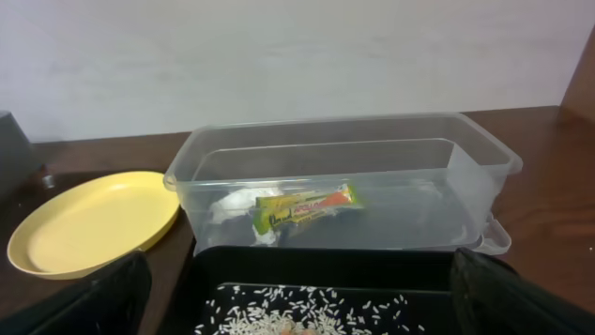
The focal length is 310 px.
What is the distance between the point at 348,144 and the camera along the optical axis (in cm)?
37.3

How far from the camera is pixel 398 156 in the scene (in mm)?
380

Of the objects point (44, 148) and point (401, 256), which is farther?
point (44, 148)

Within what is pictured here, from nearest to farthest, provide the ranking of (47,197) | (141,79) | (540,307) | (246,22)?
(540,307), (47,197), (246,22), (141,79)

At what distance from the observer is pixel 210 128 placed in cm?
35.5

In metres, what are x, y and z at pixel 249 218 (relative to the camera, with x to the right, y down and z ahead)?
(-0.048, 0.051, 0.303)

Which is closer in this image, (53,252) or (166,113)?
(53,252)

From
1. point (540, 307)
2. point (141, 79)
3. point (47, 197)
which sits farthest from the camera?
point (141, 79)

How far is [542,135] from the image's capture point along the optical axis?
51.0 cm

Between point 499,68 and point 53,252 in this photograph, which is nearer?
point 53,252

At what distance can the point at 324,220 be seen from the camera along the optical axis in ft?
1.054

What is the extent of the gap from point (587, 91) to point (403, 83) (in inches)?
12.90

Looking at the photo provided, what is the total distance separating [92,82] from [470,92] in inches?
28.31

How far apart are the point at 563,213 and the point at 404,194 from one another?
0.567ft

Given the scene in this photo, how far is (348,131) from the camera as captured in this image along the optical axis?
1.201ft

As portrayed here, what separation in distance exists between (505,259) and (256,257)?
238 mm

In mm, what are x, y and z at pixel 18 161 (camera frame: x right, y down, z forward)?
(-456, -9, 487)

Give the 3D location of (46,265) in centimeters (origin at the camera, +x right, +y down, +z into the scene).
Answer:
(-26.6, 10.3, 31.6)

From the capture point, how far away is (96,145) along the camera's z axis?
58.9cm

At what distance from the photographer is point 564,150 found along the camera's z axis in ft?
1.522

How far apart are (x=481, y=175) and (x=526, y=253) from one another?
9.8 cm

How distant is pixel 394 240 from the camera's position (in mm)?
307

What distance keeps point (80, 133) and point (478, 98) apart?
80.1 centimetres
